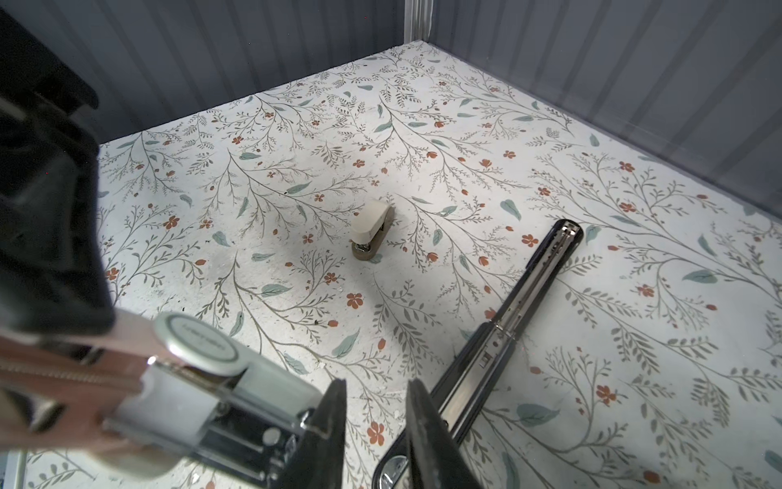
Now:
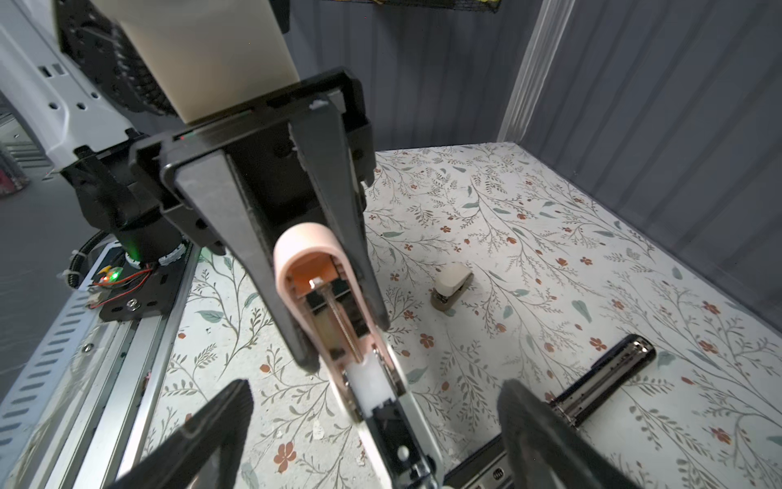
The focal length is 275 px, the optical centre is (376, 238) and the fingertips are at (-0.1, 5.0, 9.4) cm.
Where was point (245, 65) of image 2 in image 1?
out of view
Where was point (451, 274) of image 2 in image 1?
[367, 217]
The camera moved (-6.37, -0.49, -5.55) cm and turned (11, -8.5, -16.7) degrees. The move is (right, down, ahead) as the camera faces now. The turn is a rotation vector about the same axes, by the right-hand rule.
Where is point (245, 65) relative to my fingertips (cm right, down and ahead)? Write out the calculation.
Match in image 1: out of view, so can't triangulate
Estimated depth ~ 10.9 cm
Right of the camera ~ -5.2 cm
Down from the camera ~ -6.4 cm
From the fingertips = (right, down, depth) - fingertips = (-5.2, -6.4, 10.9) - (-0.1, 5.0, 9.4) = (-5.1, -11.4, 1.5) cm
Between the fingers? no
